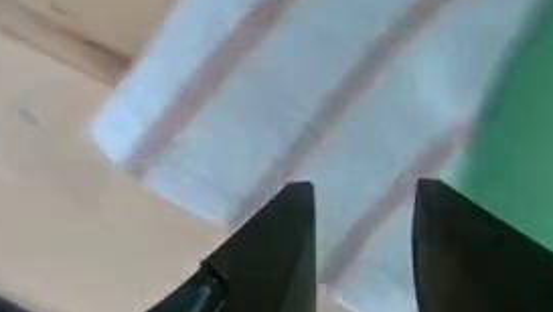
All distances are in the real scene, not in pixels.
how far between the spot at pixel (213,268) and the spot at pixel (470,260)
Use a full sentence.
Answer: The spot at pixel (213,268) and the spot at pixel (470,260) are 3.2 centimetres apart.
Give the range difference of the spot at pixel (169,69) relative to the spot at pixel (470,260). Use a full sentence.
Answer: From the viewpoint, the spot at pixel (169,69) is farther than the spot at pixel (470,260) by approximately 9.2 centimetres.
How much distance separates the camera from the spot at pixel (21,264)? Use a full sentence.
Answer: From the lens, the spot at pixel (21,264) is about 23.6 centimetres away.
